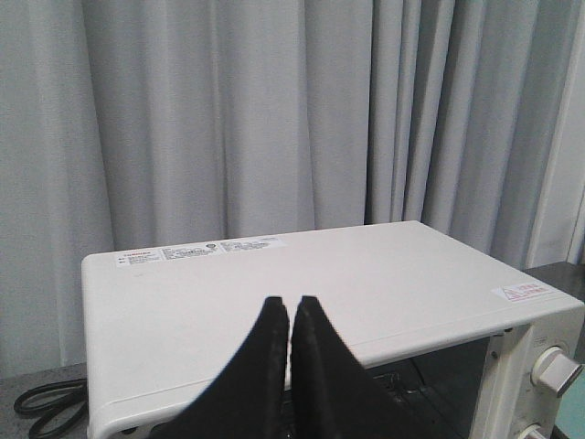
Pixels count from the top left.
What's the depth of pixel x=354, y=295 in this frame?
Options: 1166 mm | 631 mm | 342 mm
342 mm
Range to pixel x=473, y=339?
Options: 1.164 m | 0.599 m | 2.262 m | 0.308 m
0.308 m
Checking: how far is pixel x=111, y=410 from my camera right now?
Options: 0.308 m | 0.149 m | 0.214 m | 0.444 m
0.214 m
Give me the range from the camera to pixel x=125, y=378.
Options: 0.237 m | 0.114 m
0.237 m
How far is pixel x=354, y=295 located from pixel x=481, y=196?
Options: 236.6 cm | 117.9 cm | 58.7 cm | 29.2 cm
58.7 cm
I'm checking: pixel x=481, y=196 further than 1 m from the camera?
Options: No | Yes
No
